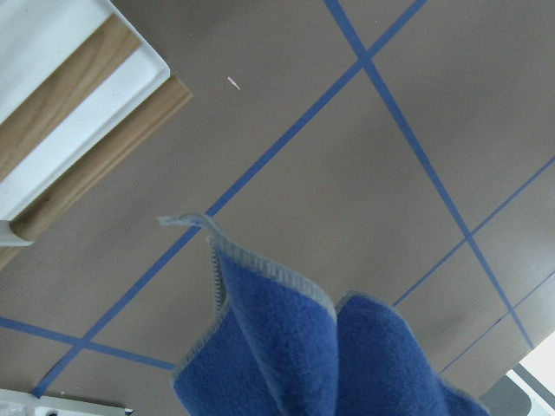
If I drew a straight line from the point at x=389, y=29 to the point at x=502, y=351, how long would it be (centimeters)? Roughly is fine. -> ~102 cm.
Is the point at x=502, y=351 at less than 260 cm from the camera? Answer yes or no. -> Yes.
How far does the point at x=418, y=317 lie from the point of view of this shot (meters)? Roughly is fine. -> ~0.72 m.
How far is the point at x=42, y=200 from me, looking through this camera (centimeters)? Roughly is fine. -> ~20 cm.
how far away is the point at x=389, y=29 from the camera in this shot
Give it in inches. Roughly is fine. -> ~14 in.
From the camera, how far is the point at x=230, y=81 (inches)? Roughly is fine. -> ~13 in.
